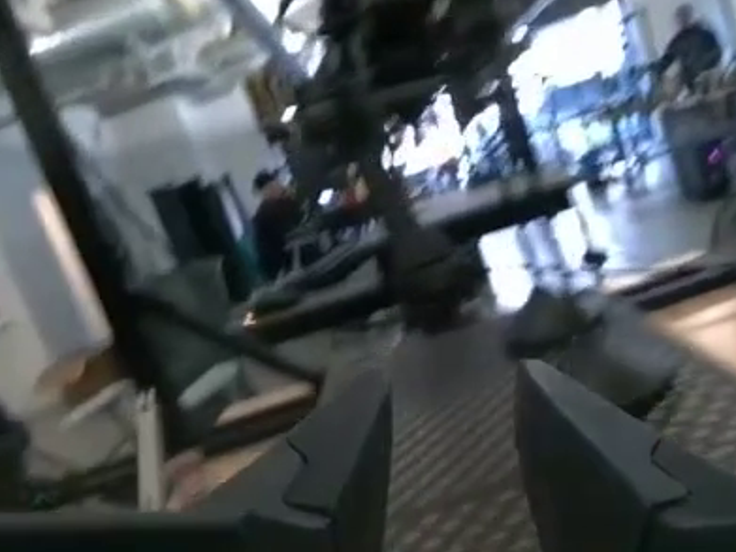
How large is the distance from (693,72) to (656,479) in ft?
18.09

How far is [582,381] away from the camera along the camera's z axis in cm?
27.6

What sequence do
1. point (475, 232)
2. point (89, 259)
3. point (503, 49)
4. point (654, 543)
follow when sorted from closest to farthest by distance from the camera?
point (654, 543) → point (503, 49) → point (89, 259) → point (475, 232)

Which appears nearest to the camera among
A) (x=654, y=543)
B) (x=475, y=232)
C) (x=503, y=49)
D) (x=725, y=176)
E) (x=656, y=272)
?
(x=654, y=543)

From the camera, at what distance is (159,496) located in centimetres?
68.9

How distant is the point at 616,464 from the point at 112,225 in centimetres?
75.2

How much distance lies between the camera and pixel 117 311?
2.446 feet

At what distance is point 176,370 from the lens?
2.543 feet

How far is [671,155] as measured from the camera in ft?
15.77

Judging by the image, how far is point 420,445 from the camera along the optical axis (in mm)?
309

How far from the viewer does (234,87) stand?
4897mm

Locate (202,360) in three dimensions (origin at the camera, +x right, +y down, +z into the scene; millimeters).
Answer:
(-215, 111, 808)

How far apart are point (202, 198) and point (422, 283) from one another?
14.572ft

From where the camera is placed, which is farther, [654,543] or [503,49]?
[503,49]

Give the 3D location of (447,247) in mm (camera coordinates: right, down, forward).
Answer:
(97, -34, 734)

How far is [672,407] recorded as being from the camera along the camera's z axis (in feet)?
0.85

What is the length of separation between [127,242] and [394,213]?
32.6 cm

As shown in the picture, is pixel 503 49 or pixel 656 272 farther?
pixel 656 272

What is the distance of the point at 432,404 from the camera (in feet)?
1.16

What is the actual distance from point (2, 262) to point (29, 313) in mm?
398

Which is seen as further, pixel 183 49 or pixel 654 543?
pixel 183 49

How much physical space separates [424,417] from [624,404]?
0.12 m

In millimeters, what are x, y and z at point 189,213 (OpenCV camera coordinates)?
(-1404, -490, 4903)
